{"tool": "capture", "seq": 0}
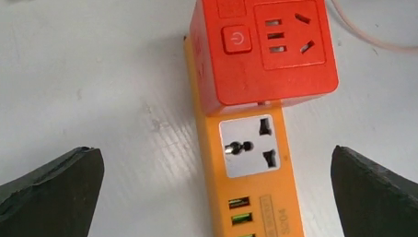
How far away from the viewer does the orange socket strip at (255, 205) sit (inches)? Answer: 9.2 in from the camera.
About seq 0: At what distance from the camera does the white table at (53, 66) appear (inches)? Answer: The white table at (53, 66) sits about 11.0 in away.
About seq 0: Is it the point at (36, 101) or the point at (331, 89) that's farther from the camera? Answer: The point at (36, 101) is farther.
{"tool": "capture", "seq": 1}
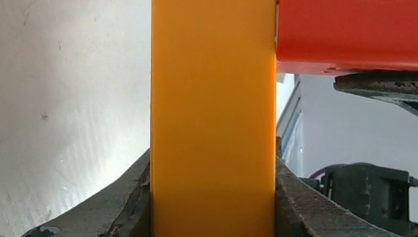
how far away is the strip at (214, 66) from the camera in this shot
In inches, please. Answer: 3.9 in, roughly.
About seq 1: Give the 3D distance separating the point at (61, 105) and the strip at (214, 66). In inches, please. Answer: Straight line: 3.8 in.
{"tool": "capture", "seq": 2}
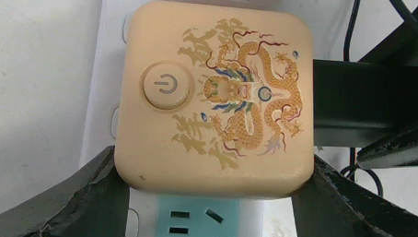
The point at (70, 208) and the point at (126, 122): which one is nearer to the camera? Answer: That's the point at (70, 208).
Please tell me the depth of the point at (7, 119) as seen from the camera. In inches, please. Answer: Looks like 7.8 in.
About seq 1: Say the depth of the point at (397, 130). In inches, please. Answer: I'd say 27.8 in.
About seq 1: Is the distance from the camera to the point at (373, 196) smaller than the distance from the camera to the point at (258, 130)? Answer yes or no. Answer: no
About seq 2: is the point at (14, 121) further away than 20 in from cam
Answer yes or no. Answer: no
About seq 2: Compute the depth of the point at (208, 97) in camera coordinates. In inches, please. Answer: 4.7 in.
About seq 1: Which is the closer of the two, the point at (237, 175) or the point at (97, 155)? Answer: The point at (237, 175) is in front.
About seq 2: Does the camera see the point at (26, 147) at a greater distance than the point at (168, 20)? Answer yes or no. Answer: yes
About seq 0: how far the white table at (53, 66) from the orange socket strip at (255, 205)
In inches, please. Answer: Looks like 6.6 in.
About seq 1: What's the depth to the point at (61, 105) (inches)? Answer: Close to 6.7 in.
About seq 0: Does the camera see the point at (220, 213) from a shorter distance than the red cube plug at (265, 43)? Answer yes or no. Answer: no
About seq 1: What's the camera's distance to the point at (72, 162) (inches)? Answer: It's roughly 6.8 in from the lens.
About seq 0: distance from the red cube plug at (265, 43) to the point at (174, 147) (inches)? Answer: Close to 4.6 in.
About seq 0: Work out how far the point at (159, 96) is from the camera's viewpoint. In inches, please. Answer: Around 11.2 in.
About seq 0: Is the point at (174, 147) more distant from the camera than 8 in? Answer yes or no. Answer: yes
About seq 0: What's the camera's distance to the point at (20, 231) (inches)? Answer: Roughly 3.7 in from the viewpoint.
